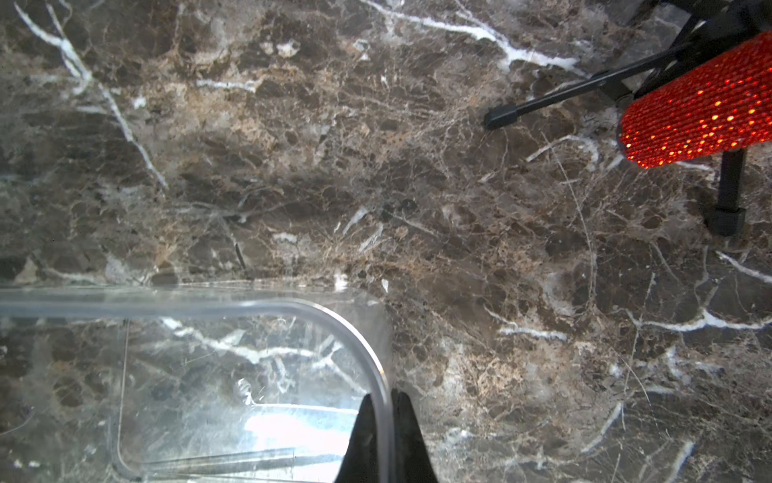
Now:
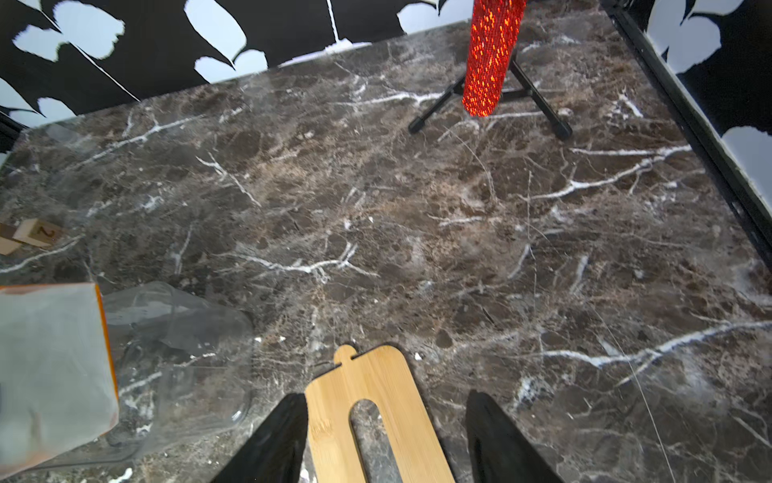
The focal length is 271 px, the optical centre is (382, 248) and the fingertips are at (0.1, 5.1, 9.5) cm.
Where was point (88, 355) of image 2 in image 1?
out of view
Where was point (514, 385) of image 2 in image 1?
out of view
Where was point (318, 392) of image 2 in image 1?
out of view
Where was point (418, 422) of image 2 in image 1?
out of view
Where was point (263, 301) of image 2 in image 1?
[159, 401]
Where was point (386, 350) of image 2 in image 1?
out of view
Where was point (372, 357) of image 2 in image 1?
out of view
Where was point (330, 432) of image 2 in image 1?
out of view
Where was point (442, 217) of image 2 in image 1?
[506, 317]
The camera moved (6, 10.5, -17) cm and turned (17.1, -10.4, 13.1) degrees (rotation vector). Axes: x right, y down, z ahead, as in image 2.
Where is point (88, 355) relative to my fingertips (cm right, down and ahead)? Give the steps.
Match in image 1: out of view, so can't triangulate
Estimated depth ≈ 17.1 cm
Right of the camera ≈ -18.7 cm
Down from the camera ≈ 6.3 cm
Offset = (right, down, depth) - fingertips = (-18.7, 6.3, 17.1) - (0.1, 5.1, 9.5) = (-18.8, 1.2, 7.6) cm
Is that point where the fingertips would close? no
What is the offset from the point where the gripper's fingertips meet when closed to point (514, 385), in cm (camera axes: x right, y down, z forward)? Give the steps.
Match in image 1: out of view, so can't triangulate
Estimated depth ≈ 24.6 cm
Right of the camera ≈ 12.0 cm
Down from the camera ≈ 11.6 cm
Offset = (right, down, depth) - fingertips = (12.0, 11.6, 24.6) - (0.1, 5.1, 9.5) = (11.9, 6.5, 15.1) cm
Is that point where the fingertips would close? no
